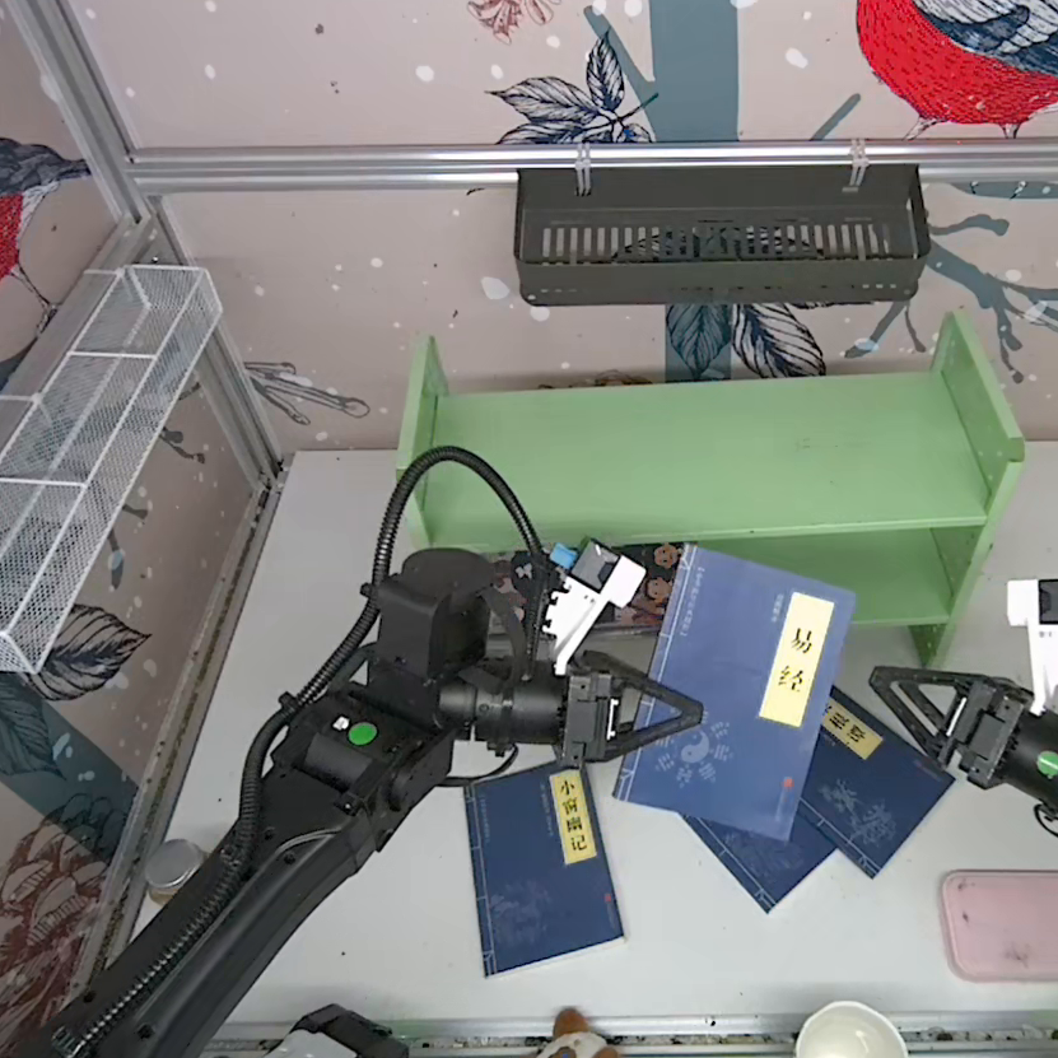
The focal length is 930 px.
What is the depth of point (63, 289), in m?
0.877
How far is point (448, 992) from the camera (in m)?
0.818
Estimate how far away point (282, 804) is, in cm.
50.1
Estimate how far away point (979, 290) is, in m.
1.090
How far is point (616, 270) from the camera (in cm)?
106.6
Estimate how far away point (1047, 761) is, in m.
0.587
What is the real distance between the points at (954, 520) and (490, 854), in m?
0.530
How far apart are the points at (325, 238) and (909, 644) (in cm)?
79.2
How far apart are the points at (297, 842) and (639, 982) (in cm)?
45.1
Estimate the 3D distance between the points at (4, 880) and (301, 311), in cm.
65.8
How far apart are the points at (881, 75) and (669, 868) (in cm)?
79.9
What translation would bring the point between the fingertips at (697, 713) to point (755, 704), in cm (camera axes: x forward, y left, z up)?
-0.2, -4.1, 0.7
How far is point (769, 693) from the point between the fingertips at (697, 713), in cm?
5.3
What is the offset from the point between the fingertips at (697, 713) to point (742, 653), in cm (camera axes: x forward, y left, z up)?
-1.2, -3.1, 4.4
